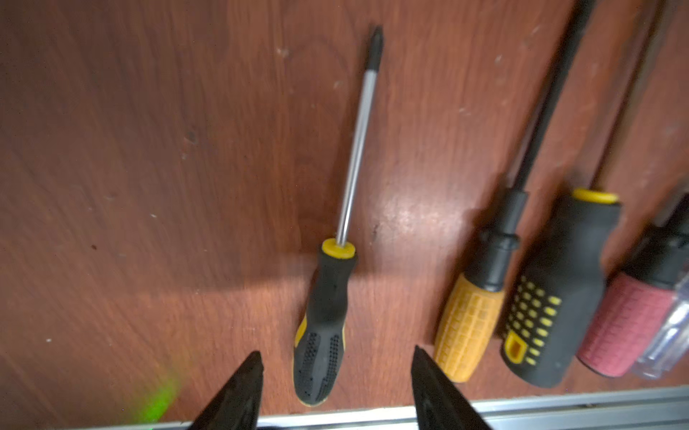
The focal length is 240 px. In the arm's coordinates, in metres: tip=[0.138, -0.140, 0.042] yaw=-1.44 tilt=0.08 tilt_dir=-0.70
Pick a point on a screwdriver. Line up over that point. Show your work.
Screwdriver: at (319, 339)
Spot straight below the gripper: (335, 325)
Error right in the image ≈ -0.008 m
Error up in the image ≈ -0.005 m
Image right, in the arm's axes = (cos(yaw), sin(yaw)) = (cos(-1.44), sin(-1.44)) = (0.130, -0.991)
Image up, in the arm's axes = (-sin(yaw), cos(yaw)) = (0.991, 0.130)
Move = error right × image right + error up × image up = -0.008 × (0.130, -0.991) + (-0.005) × (0.991, 0.130) = (-0.006, 0.007) m
New position = tip + move = (0.138, -0.140) + (-0.006, 0.007) = (0.132, -0.133) m
Length of the move = √((-0.006)² + 0.007²) = 0.009 m
Already lined up (within 0.02 m)? 0.009 < 0.02, so yes
